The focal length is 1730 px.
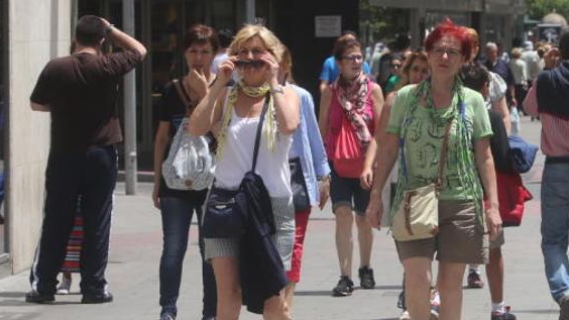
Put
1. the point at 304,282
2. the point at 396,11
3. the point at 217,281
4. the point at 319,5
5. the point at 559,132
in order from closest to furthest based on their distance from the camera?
the point at 217,281 → the point at 559,132 → the point at 304,282 → the point at 319,5 → the point at 396,11

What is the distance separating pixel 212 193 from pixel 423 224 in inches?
40.1

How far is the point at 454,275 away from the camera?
8.10 metres

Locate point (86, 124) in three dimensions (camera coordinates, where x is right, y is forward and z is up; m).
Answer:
(-1.27, 11.13, 0.23)

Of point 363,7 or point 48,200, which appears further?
point 363,7

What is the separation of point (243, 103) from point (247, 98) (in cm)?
3

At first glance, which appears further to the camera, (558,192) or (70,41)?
(70,41)

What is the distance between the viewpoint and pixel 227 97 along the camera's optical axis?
7.81 metres

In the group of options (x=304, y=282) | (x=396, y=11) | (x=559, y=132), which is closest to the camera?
(x=559, y=132)

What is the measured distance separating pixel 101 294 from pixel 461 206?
12.5 feet

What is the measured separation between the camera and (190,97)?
10055mm

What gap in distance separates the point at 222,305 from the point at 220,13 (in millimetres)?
19930

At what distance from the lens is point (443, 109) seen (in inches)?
322

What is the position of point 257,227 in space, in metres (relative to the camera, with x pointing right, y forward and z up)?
(-0.12, 7.62, -0.30)

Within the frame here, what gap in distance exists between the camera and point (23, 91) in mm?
12835

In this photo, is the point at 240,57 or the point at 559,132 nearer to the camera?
the point at 240,57

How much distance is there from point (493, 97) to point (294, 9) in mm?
17339

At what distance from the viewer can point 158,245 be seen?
14780 millimetres

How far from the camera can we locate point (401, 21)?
114 feet

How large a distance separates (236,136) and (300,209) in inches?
32.5

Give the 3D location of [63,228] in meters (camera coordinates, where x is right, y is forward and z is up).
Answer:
(-1.44, 11.27, -0.45)

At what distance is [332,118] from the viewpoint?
37.8 ft

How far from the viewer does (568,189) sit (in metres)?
9.66
